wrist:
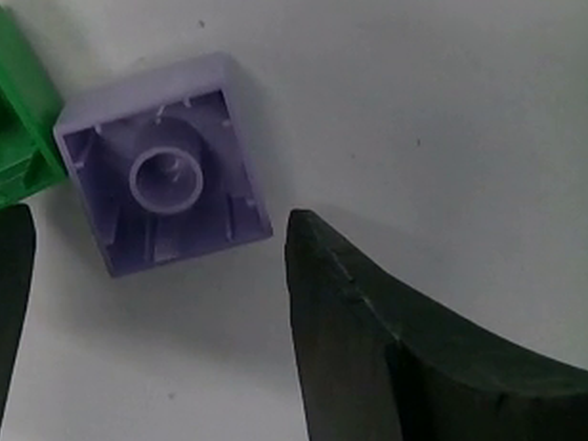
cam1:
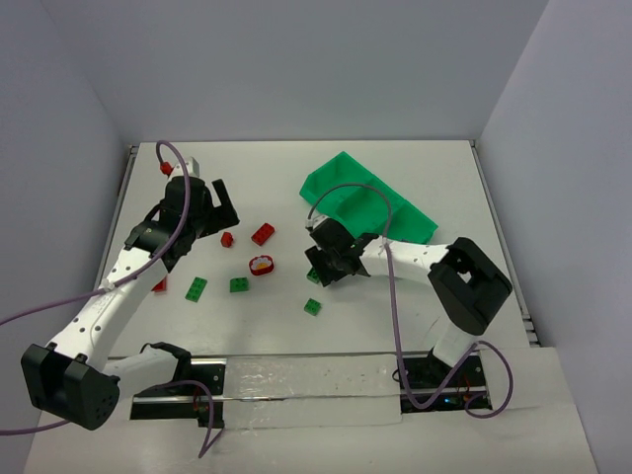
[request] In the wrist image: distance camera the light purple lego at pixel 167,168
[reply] Approximately 13.8 cm.
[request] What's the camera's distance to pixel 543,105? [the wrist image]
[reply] Approximately 15.9 cm.
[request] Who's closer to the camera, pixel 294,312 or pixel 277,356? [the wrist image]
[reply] Pixel 294,312.
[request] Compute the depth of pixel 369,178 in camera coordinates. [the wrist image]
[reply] Approximately 16.2 cm.
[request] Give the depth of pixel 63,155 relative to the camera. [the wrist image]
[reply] Approximately 12.7 cm.
